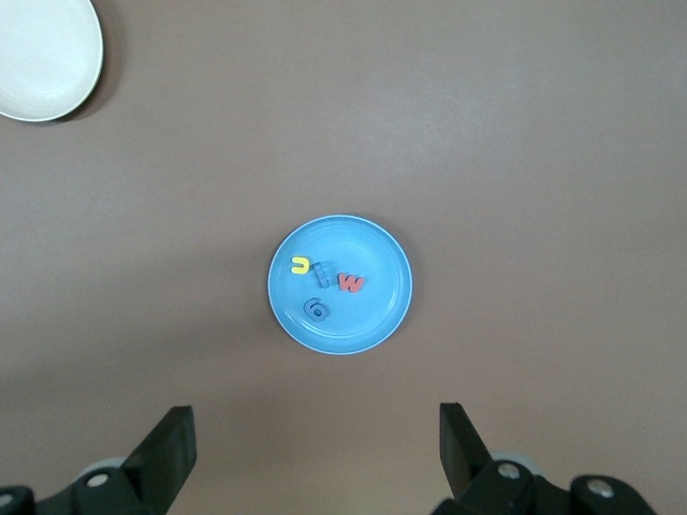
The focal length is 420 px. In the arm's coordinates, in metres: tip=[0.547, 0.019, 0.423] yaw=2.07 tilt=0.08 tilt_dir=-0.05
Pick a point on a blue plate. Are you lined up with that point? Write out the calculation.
Blue plate: at (339, 281)
Spot straight below the gripper: (346, 247)
Gap right in the image ≈ -0.011 m
Gap up in the image ≈ -0.049 m
Image right, in the arm's axes = (cos(yaw), sin(yaw)) = (cos(2.07), sin(2.07)) = (-0.479, 0.878)
Image up, in the arm's axes = (-sin(yaw), cos(yaw)) = (-0.878, -0.479)
Move = gap right × image right + gap up × image up = -0.011 × (-0.479, 0.878) + (-0.049) × (-0.878, -0.479) = (0.048, 0.014) m
New position = tip + move = (0.547, 0.019) + (0.048, 0.014) = (0.595, 0.033) m
Length of the move = √(0.048² + 0.014²) = 0.050 m
Lined up (within 0.02 m)? 0.050 ≥ 0.02, so no
